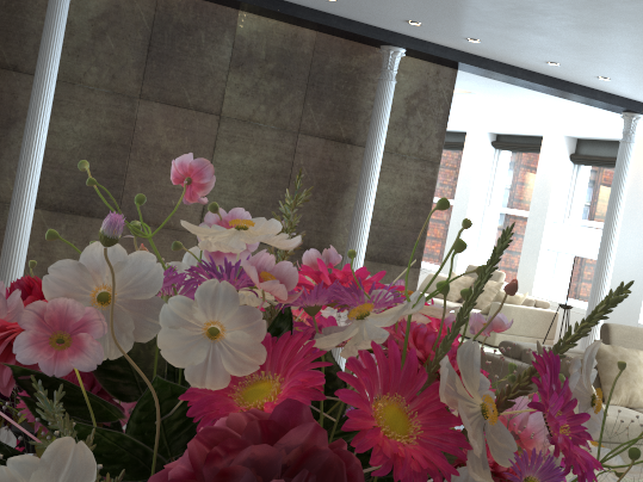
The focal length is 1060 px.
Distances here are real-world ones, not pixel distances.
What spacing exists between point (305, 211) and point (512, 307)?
5.04 meters

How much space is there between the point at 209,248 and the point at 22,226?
7566 millimetres

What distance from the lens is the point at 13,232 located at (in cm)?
782

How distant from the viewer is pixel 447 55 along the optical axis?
367 inches

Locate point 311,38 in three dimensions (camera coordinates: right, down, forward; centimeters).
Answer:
(-8, -175, 914)

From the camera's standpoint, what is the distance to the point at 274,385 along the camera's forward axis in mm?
520

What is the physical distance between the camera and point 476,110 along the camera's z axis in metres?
13.9

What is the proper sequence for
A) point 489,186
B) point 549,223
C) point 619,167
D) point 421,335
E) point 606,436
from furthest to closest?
point 489,186, point 549,223, point 619,167, point 606,436, point 421,335

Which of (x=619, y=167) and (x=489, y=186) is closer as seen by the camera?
(x=619, y=167)

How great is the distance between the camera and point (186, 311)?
1.71 ft

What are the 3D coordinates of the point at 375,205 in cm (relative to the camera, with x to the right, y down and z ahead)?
(49, -32, 967)

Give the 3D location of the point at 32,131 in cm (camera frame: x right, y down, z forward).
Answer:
(-214, -81, 780)

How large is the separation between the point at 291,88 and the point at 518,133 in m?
7.57

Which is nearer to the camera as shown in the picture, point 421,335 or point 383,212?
point 421,335

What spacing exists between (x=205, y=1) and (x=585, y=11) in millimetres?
3204

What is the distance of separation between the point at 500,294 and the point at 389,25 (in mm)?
5627

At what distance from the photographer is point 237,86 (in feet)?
29.1

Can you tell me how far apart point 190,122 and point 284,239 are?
8.23 metres

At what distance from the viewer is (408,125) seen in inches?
383

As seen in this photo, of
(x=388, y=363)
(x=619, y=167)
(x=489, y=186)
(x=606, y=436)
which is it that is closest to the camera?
(x=388, y=363)

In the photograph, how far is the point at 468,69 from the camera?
384 inches

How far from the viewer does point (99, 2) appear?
8.22 m

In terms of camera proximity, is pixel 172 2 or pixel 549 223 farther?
pixel 549 223
